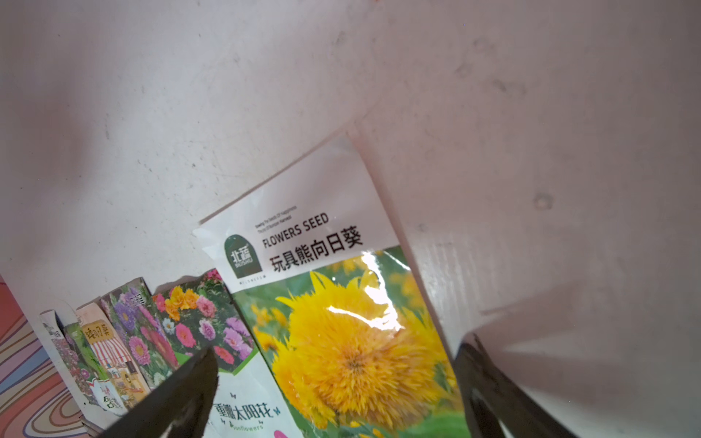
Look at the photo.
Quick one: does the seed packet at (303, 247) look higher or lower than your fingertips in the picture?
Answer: Higher.
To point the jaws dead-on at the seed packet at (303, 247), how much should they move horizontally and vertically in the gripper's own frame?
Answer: Left by 0.7 inches and up by 1.0 inches.
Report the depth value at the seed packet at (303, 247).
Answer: 4.6 inches.
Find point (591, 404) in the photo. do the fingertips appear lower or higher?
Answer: Higher.
